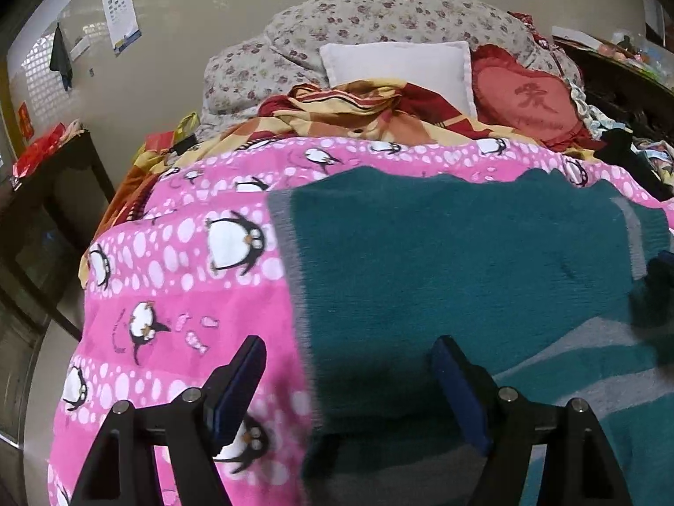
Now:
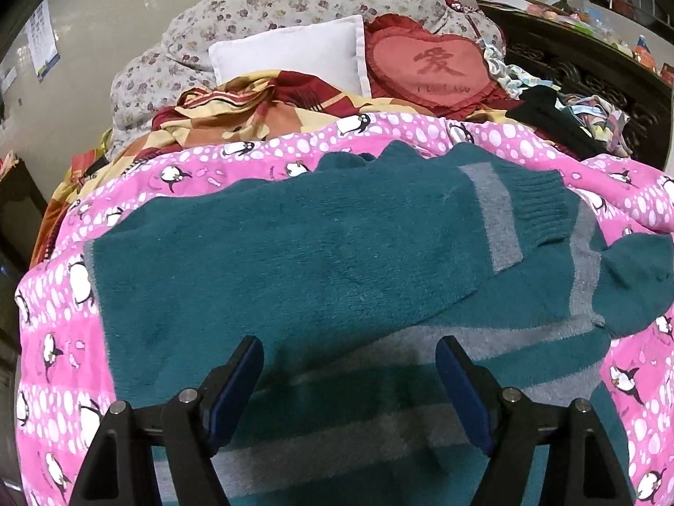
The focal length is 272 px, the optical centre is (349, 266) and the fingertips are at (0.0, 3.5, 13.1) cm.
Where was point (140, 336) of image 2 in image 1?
[362, 316]
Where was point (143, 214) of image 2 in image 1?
[354, 180]
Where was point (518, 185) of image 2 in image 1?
[644, 218]
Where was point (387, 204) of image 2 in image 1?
[583, 218]
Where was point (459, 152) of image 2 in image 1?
[602, 186]
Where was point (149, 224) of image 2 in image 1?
[368, 191]
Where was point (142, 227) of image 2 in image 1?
[359, 192]
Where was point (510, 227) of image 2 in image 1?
[640, 248]
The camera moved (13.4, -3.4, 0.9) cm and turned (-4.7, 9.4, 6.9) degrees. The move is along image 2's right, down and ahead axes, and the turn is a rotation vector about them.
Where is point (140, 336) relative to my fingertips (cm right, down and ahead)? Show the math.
Same point in image 1: (362, 316)
Lens distortion: too large to triangulate
Depth by eye ≈ 14.7 cm
Right of the camera ≈ -15.0 cm
Down from the camera ≈ 5.0 cm
Offset = (right, down, depth) − fingertips = (-15.0, 5.0, 14.7) − (0.0, 3.5, 13.1) = (-15.0, 1.5, 1.6) cm
Between the fingers? no
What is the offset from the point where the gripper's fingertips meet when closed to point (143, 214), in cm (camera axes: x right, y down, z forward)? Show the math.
Same point in image 1: (354, 180)
Lens distortion: too large to triangulate
Depth by eye ≈ 17.4 cm
Right of the camera ≈ -17.0 cm
Down from the camera ≈ -4.2 cm
Offset = (right, down, depth) − fingertips = (-17.0, -4.2, 17.4) − (0.0, 3.5, 13.1) = (-17.0, -7.7, 4.3) cm
Between the fingers? no
